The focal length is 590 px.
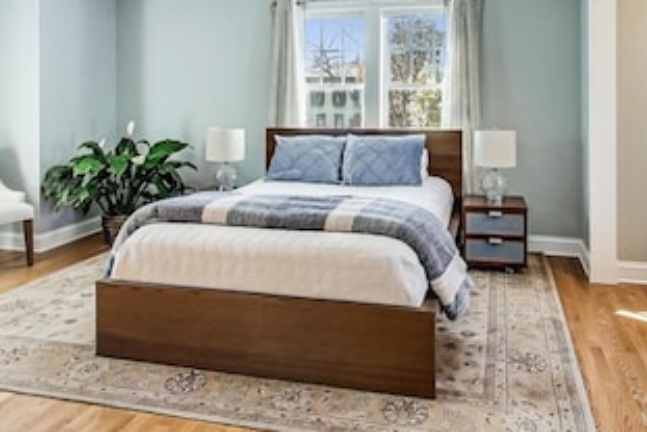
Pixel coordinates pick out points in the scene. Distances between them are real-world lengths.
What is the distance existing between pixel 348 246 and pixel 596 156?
2.19 m

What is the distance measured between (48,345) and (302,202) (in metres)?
1.49

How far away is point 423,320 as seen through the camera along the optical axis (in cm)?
255

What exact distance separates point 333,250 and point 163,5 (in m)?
3.93

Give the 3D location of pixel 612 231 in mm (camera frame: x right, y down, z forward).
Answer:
(2000, 97, 3953)

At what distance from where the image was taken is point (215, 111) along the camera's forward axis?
5.56m

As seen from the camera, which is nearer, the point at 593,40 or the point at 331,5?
the point at 593,40

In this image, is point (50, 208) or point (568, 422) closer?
point (568, 422)

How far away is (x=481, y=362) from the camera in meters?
2.93

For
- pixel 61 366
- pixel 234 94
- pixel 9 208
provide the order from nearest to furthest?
pixel 61 366 → pixel 9 208 → pixel 234 94

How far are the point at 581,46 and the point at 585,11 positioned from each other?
0.30 m

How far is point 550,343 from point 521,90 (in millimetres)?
2324

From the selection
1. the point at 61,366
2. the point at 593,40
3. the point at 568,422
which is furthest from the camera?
the point at 593,40

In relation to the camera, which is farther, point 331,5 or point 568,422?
point 331,5

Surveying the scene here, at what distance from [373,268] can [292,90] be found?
2902 millimetres

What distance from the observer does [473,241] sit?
4.36 m

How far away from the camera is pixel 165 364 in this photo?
301cm

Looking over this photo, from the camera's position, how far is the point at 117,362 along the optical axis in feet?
10.0

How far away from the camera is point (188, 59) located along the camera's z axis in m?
5.56

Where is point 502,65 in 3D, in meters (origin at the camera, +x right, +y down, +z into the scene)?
(1.49, -1.25, 4.64)

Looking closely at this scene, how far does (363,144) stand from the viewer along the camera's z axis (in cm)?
442

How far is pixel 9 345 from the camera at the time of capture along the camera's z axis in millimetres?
3277

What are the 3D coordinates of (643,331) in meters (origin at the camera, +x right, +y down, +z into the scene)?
(1.78, 0.63, 3.24)
